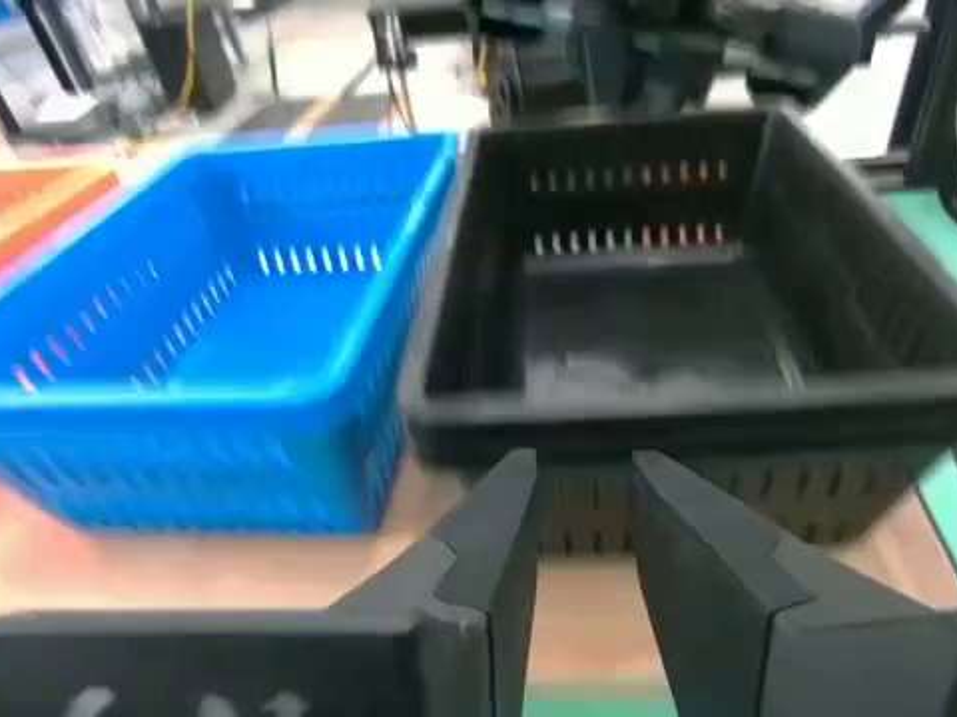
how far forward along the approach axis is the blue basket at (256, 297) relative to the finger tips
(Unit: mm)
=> 163 millimeters
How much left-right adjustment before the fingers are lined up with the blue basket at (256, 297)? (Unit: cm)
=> left 12.3 centimeters
